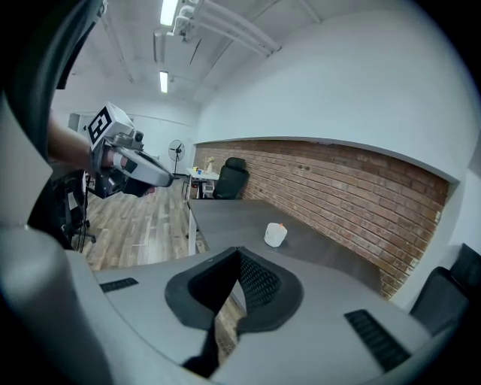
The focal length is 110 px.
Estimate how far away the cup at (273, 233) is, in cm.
51.7
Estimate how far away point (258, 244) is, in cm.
50.7
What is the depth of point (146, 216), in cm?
146.1
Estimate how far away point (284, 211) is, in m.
1.01
